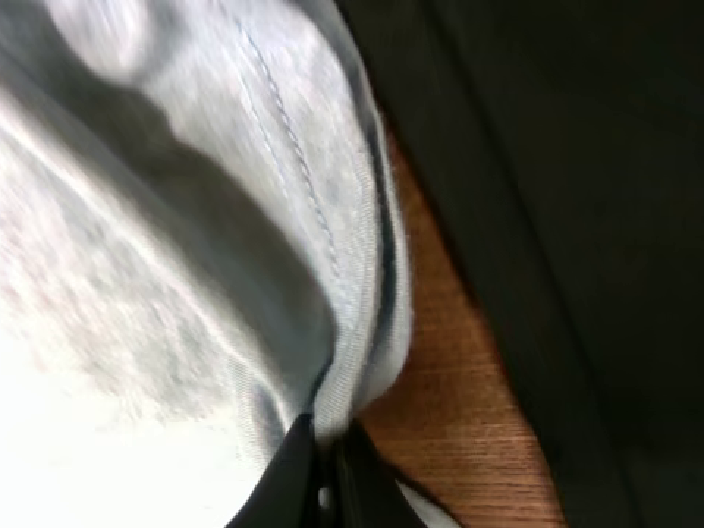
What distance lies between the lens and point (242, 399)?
105mm

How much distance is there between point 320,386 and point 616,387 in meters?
0.055

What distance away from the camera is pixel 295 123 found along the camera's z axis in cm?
8.4

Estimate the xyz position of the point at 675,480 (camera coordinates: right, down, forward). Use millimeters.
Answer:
(57, 39, 87)

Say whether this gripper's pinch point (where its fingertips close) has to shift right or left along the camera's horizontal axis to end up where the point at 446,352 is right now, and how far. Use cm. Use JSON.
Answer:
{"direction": "right", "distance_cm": 2.3}

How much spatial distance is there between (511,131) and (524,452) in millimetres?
61

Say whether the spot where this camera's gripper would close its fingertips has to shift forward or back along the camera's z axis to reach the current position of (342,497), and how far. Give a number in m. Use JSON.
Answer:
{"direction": "back", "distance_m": 0.030}

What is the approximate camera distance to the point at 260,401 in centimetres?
10.4

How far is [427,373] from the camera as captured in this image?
94 millimetres

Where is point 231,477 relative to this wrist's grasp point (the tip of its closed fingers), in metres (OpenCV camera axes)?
(-0.024, 0.017, 0.019)

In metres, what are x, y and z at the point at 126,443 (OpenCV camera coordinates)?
(-0.058, 0.047, 0.120)

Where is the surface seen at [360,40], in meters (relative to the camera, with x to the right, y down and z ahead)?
(0.001, -0.037, 0.079)

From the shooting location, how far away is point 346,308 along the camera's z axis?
93 millimetres

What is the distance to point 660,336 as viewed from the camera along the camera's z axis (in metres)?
0.081

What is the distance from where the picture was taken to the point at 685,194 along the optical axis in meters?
0.075

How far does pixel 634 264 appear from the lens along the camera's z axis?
0.079 m

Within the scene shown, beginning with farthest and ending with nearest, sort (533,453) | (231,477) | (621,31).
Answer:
(231,477)
(533,453)
(621,31)

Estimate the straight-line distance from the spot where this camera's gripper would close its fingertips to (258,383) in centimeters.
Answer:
1.9

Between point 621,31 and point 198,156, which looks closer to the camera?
point 621,31

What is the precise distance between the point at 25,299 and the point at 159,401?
0.140 ft

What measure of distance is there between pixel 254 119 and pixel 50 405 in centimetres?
9.7

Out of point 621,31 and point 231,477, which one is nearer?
point 621,31

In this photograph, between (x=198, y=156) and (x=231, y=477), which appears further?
(x=231, y=477)

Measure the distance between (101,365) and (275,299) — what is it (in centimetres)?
5.1

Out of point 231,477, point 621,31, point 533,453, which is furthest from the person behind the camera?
point 231,477

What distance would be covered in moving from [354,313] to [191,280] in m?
0.035

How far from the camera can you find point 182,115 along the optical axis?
9.1 centimetres
